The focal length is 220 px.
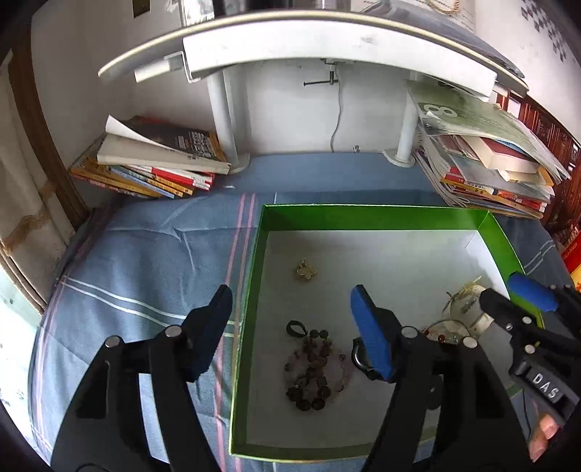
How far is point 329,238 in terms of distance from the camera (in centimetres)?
23.5

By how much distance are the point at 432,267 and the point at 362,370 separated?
0.151m

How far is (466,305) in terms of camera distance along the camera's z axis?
0.170 metres

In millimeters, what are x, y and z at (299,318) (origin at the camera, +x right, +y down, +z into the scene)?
(9, 85, 204)

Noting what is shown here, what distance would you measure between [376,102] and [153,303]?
0.508 metres

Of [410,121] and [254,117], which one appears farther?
[254,117]

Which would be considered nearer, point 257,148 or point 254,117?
point 254,117

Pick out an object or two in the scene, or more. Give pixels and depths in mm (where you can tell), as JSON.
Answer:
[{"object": "blue striped cloth", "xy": [145, 261], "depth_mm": 255}, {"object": "dark bead bracelet", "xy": [313, 374]}, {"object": "green box", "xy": [374, 214], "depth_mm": 209}, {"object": "black ring", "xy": [296, 328]}]

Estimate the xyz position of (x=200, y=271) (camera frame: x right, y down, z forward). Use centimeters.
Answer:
(-10.7, 4.8, 24.8)

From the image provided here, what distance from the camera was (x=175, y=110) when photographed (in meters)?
0.368

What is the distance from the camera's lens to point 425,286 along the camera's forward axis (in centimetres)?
21.4

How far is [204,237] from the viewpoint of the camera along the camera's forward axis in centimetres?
28.2

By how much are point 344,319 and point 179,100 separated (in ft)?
1.546

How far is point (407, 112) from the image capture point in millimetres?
330

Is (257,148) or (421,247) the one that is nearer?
(421,247)

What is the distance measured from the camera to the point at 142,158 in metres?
0.261

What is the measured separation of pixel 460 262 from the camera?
229 millimetres

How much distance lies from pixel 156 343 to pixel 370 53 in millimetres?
190
